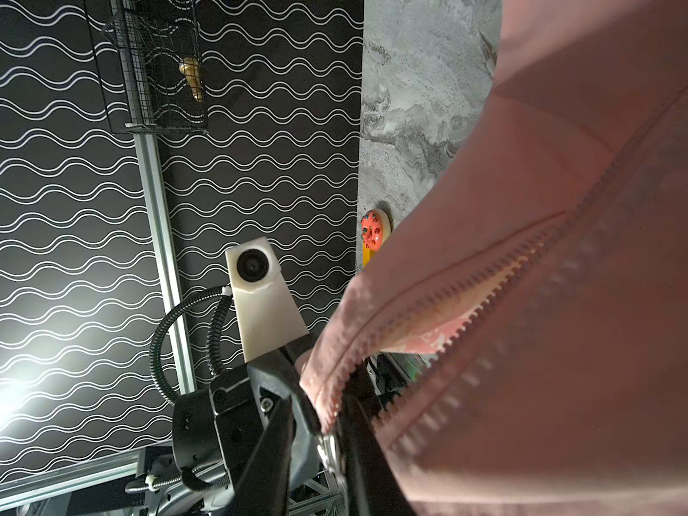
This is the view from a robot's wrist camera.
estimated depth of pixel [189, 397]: 7.2 inches.
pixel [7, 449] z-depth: 20.8 inches.
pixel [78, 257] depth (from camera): 19.0 inches.
